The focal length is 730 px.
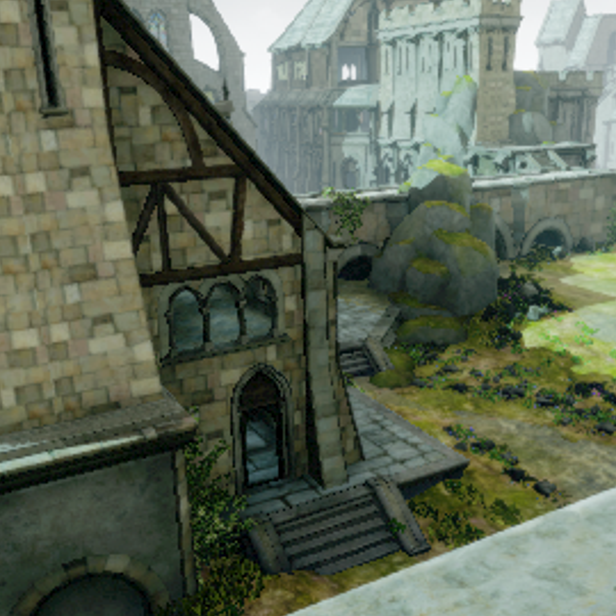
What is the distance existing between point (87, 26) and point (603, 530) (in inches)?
539

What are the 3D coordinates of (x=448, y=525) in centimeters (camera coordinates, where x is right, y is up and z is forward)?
(396, -609, 1999)

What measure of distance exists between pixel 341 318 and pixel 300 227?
1731cm

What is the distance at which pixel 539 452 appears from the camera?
24.3 meters

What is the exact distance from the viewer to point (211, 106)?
17145mm

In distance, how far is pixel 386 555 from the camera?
1915 centimetres

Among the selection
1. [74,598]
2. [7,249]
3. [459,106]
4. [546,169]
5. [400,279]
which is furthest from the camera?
[459,106]

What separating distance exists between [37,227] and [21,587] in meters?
7.26

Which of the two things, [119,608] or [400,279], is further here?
[400,279]

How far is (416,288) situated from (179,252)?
70.4 ft

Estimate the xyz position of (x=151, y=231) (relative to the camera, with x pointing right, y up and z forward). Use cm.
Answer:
(-364, 178, 1745)

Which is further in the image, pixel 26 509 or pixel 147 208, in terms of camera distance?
pixel 147 208

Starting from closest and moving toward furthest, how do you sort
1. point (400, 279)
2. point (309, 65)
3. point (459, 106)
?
1. point (400, 279)
2. point (459, 106)
3. point (309, 65)

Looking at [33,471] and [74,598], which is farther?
[74,598]

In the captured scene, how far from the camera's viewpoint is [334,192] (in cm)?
4336

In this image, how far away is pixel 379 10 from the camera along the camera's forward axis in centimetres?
6987

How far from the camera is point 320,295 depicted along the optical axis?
64.7 ft

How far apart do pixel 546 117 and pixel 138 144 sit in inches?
2102

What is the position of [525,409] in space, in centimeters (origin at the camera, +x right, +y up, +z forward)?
(844, -393, 2765)

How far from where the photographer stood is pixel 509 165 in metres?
52.9

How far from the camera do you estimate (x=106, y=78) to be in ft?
52.6

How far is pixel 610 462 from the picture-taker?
77.1ft

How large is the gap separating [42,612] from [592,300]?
30.5 metres
